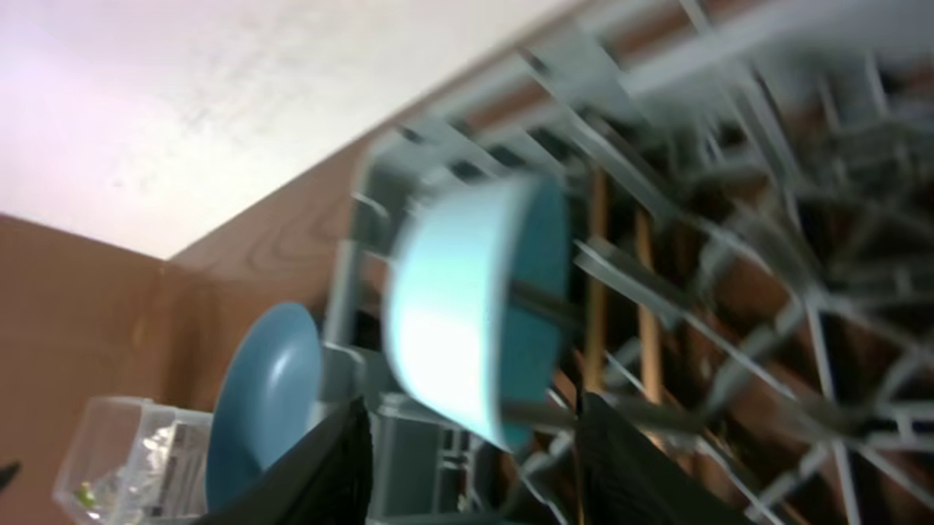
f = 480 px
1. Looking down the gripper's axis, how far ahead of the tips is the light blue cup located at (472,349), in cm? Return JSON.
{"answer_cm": 6.3}
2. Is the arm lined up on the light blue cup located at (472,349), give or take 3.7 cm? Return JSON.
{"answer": true}
